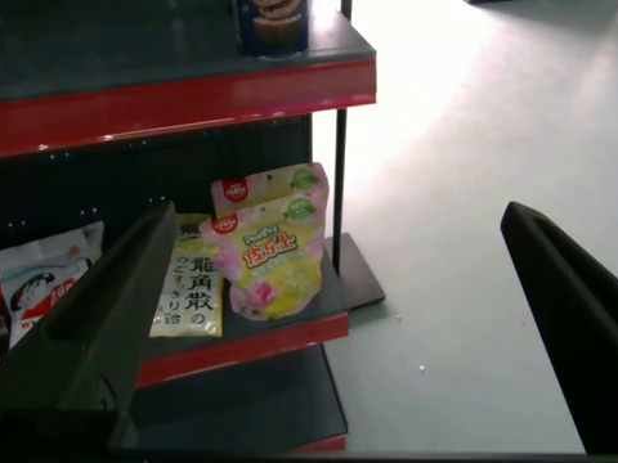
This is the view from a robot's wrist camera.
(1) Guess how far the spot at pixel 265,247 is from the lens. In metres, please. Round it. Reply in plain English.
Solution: Seen from the camera, the spot at pixel 265,247 lies at a depth of 0.60m.
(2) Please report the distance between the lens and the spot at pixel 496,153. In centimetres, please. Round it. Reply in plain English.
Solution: The camera sees the spot at pixel 496,153 at a depth of 199cm.
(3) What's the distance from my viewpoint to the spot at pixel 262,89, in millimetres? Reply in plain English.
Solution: The distance between the lens and the spot at pixel 262,89 is 363mm.
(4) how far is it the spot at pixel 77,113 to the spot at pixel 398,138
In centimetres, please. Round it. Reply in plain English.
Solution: From the spot at pixel 77,113 to the spot at pixel 398,138 it is 186cm.
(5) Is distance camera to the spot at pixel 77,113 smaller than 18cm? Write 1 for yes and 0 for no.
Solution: 0
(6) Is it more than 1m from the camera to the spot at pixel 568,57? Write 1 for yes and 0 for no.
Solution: 1
